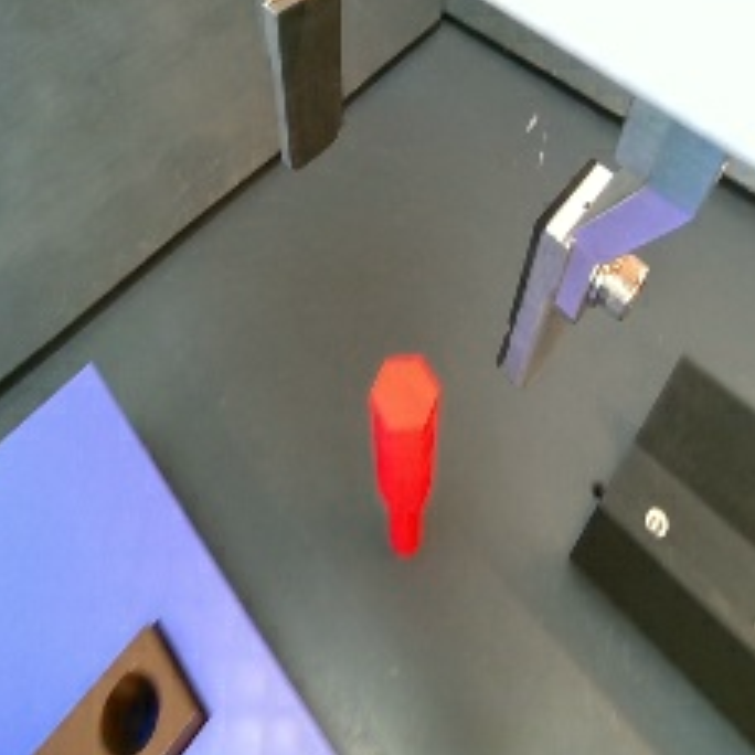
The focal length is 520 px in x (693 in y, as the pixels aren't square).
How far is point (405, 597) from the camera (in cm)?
23.6
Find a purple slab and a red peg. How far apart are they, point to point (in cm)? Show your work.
Purple slab: at (74, 541), depth: about 20.0 cm
Red peg: at (405, 392), depth: about 16.9 cm
Offset across the image: about 13.5 cm
Depth offset = 20.0 - 16.9 = 3.1 cm
Distance = sqrt(offset across the image^2 + depth offset^2) = sqrt(13.5^2 + 3.1^2) = 13.9 cm
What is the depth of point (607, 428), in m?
0.27
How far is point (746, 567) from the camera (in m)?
0.23
